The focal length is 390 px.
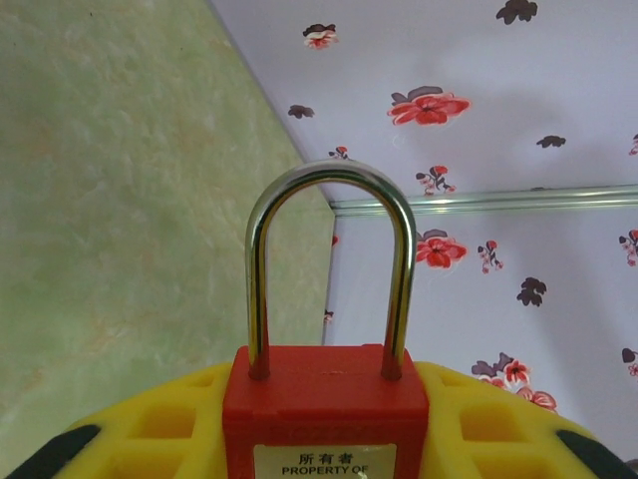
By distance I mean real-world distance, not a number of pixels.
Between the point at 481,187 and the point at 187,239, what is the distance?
2.022ft

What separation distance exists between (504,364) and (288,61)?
0.626 meters

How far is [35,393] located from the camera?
0.241 meters

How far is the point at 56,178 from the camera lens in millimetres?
257

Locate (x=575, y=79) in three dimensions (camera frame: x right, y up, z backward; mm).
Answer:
(345, 214, -521)

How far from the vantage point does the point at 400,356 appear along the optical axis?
0.075 metres

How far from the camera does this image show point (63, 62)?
0.264 metres

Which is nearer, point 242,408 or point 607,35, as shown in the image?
point 242,408

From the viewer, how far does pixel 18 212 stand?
23.4 centimetres

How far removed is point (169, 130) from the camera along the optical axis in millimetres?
364

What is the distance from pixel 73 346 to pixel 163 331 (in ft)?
0.295

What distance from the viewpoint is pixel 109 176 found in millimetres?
298

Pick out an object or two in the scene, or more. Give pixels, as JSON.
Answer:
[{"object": "shackle", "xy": [329, 180]}]

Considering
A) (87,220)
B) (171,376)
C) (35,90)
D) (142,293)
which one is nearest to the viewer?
(35,90)

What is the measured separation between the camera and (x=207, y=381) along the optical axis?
0.077m

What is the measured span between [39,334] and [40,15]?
0.204 meters

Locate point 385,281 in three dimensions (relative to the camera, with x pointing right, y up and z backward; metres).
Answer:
(0.139, -0.090, -0.826)

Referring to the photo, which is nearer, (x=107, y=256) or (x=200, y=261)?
(x=107, y=256)
